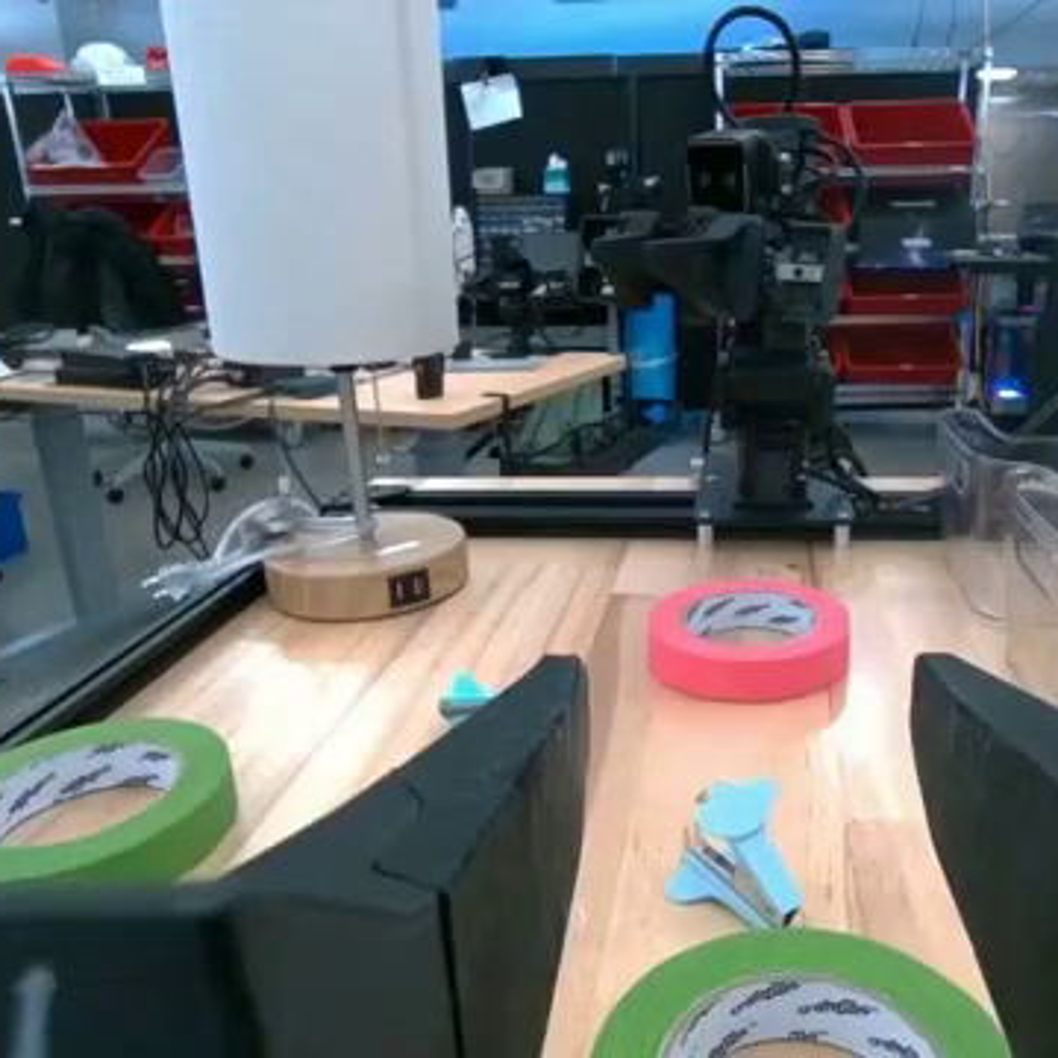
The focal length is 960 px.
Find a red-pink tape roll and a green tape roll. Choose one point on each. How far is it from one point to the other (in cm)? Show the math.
Red-pink tape roll: pixel (718, 671), depth ≈ 51.2 cm
Green tape roll: pixel (166, 753), depth ≈ 43.4 cm
Difference in the image plane ≈ 25.8 cm
Depth difference = 51.2 - 43.4 = 7.8 cm
Total distance = √(difference in the image plane² + depth difference²) = √(25.8² + 7.8²) = 27.0 cm
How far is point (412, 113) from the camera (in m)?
0.560
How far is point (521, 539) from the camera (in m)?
0.779
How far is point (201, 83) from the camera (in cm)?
53.3
